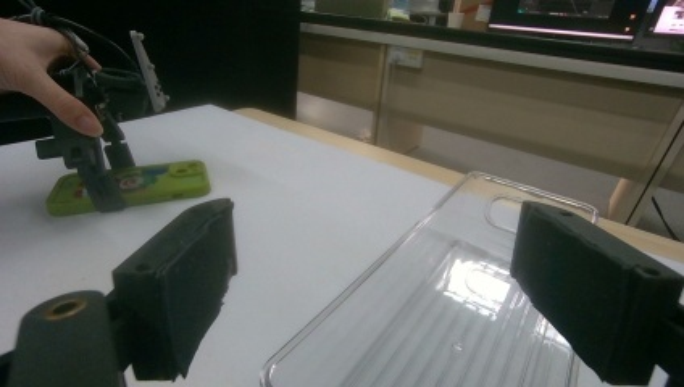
Pixel (329,115) and the tray at (450,315): distance, in centimeters? Don't use digits.

Two hundred sixty-seven centimetres

distance camera the tray at (450,315)
In centimeters, please. Don't use digits.

Twenty-six centimetres

Of the two, pixel (512,94) and pixel (329,115), which is closest to the camera?

Pixel (512,94)

